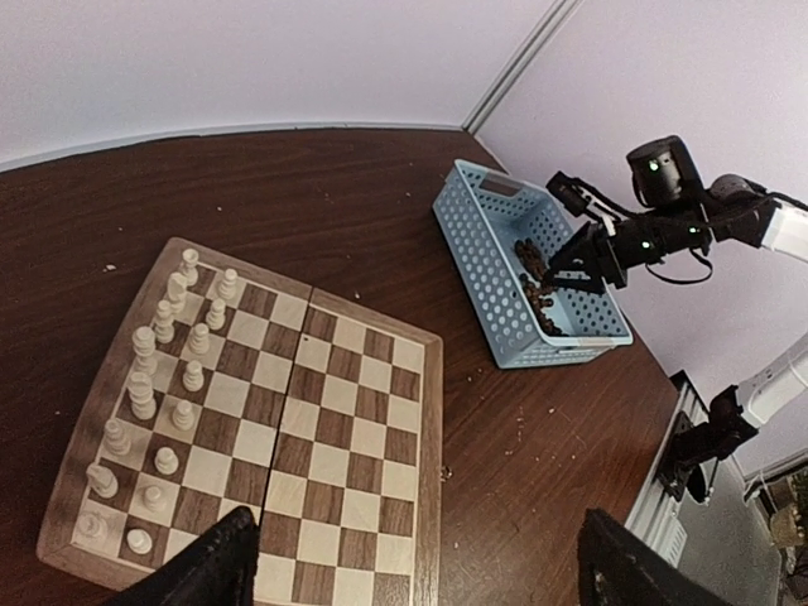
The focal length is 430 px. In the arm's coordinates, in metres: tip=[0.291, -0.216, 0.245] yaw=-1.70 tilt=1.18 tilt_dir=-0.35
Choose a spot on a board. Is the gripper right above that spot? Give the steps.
Board: pixel (316, 432)
Where the gripper would land: (271, 575)
Offset right in the image ≈ 0.019 m
Offset up in the image ≈ 0.113 m
Image right, in the arm's axes = (cos(yaw), sin(yaw)) = (cos(-1.70), sin(-1.70)) = (-0.129, -0.992)
Image up, in the arm's axes = (-sin(yaw), cos(yaw)) = (0.992, -0.129)
Move = offset right × image right + offset up × image up = 0.019 × (-0.129, -0.992) + 0.113 × (0.992, -0.129) = (0.110, -0.033) m
New position = tip + move = (0.291, -0.216) + (0.110, -0.033) = (0.401, -0.249) m
Distance to move = √(0.110² + (-0.033)²) = 0.115 m
Lined up (within 0.02 m)? 0.115 ≥ 0.02, so no
